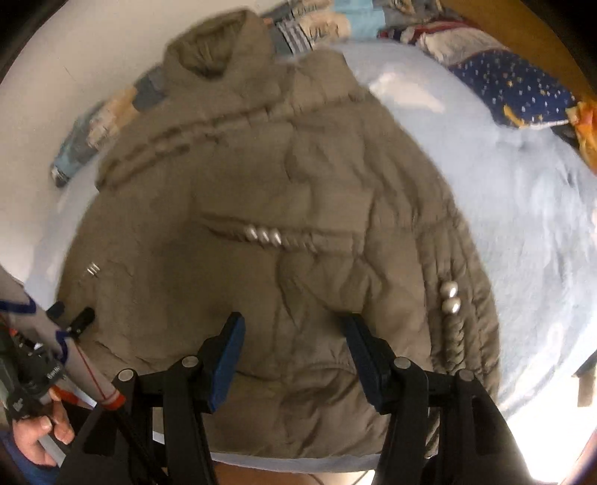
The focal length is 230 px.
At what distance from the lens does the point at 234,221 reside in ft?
0.56

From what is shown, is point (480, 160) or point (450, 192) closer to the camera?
point (450, 192)

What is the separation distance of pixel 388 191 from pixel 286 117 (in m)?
0.17

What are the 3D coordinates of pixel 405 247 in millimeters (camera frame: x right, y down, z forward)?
(68, -6, 129)

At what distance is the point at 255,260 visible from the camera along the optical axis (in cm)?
15.7

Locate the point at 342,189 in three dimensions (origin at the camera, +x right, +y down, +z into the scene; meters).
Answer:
(0.034, -0.048, 0.156)

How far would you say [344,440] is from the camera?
4.17 inches

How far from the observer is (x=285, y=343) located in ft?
0.44

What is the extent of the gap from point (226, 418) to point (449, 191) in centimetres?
22.5

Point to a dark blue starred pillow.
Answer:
(514, 86)

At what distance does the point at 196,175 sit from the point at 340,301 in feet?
0.63

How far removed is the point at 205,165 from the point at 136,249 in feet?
0.38

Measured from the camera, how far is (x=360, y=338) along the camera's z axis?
93mm

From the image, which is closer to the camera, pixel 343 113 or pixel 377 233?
pixel 377 233

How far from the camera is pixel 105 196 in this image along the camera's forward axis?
0.28 meters

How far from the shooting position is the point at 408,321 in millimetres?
115

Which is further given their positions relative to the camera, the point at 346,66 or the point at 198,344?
the point at 346,66

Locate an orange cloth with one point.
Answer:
(587,126)

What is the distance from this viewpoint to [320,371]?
12.4 centimetres
